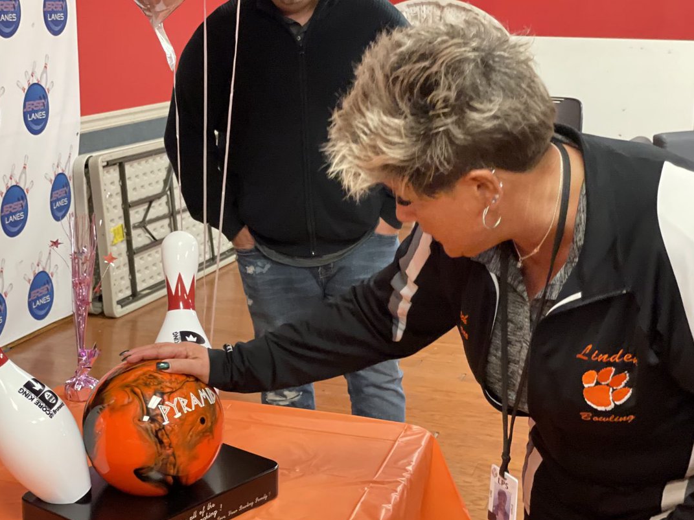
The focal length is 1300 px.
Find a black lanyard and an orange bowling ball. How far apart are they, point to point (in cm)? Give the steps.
Black lanyard: at (538, 316), depth ≈ 184.8 cm
Orange bowling ball: at (152, 429), depth ≈ 186.6 cm
Offset in the image plane ≈ 57.3 cm
Depth offset = 186.6 − 184.8 = 1.8 cm
Total distance = √(offset in the image plane² + depth offset²) = √(57.3² + 1.8²) = 57.3 cm
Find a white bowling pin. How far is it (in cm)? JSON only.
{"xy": [16, 405], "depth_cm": 187.6}
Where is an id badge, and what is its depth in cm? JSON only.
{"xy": [503, 501], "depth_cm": 203.4}
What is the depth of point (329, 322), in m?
2.14
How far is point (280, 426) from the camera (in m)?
2.27
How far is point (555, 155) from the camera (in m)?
1.80
